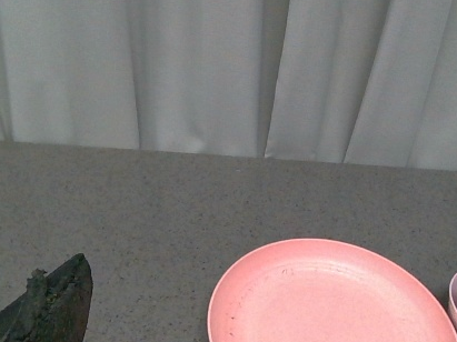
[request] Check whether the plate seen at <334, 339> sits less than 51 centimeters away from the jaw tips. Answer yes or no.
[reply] yes
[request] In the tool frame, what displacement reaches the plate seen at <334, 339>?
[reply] right by 8.7 centimeters, then down by 26.5 centimeters, then forward by 21.0 centimeters
